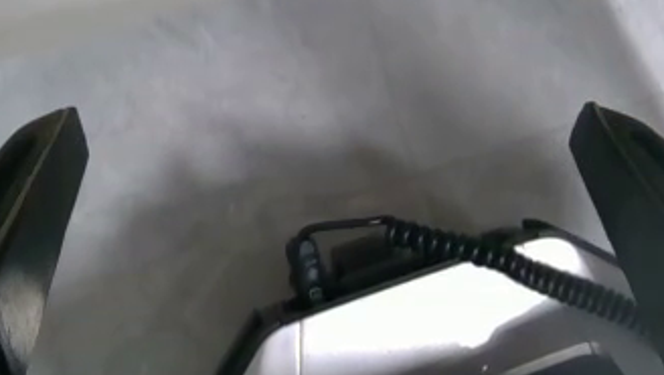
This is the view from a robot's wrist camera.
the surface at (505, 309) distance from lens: 50.4 cm
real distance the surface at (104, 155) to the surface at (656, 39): 62.5 cm
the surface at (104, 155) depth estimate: 65.1 cm
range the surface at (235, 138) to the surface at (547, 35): 36.6 cm
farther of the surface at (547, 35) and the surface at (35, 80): the surface at (547, 35)
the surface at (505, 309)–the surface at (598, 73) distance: 37.5 cm
